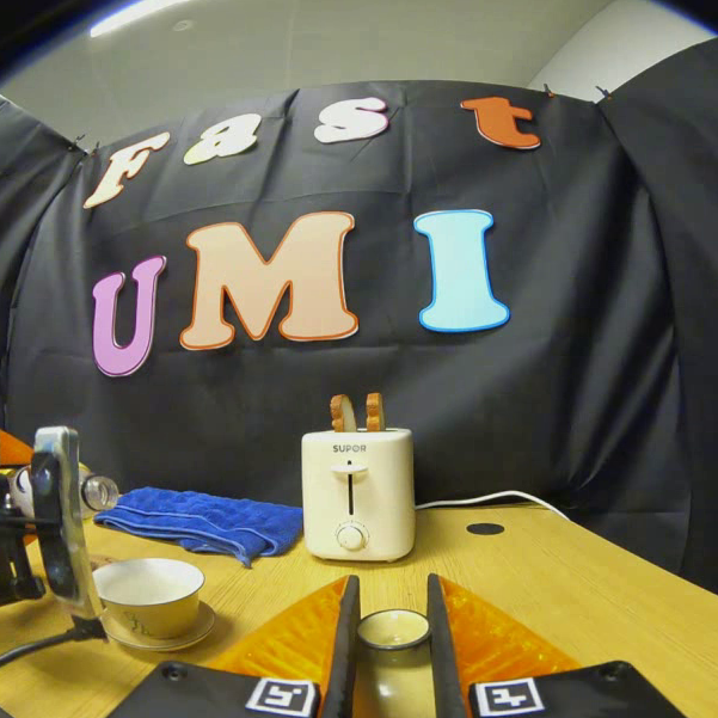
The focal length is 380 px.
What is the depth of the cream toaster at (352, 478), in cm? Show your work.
True span ~ 13.6 cm
Edges: (301, 479), (413, 477)
Apparent span = sqrt((413 - 301)**2 + (479 - 477)**2) = 112 px
Depth = focal length * true span / apparent span = 380 * 13.6 / 112 = 46.1 cm
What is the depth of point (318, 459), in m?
0.442
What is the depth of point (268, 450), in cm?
74.1
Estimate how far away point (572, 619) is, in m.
0.258
